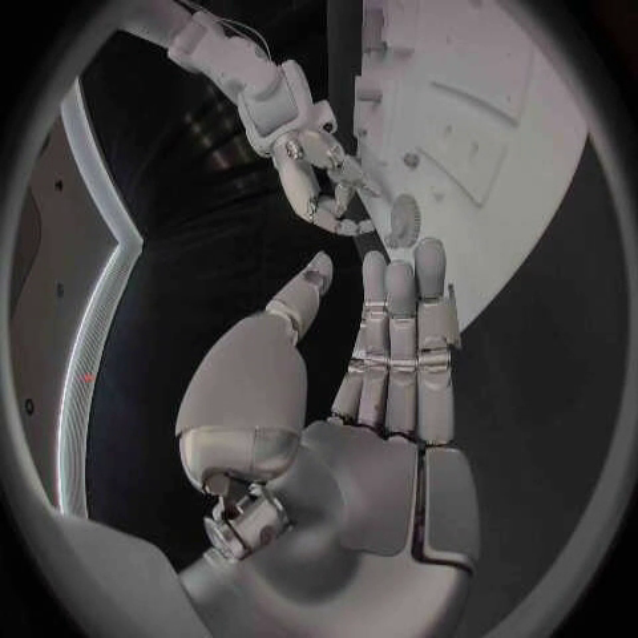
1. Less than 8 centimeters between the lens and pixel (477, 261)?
No.
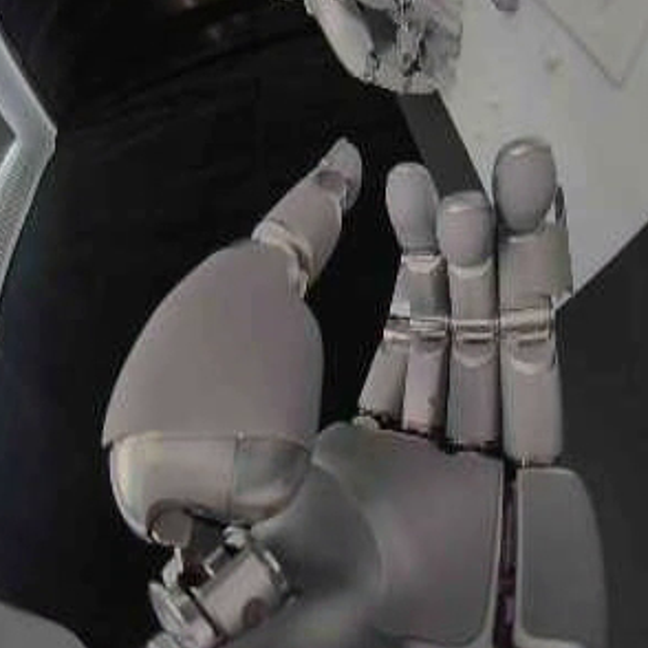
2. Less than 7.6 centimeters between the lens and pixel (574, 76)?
No.
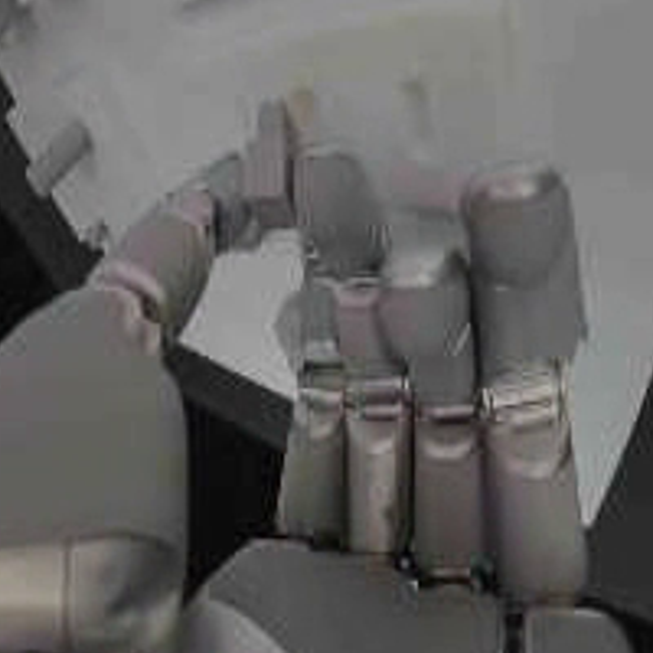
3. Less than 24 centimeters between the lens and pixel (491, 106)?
Yes.
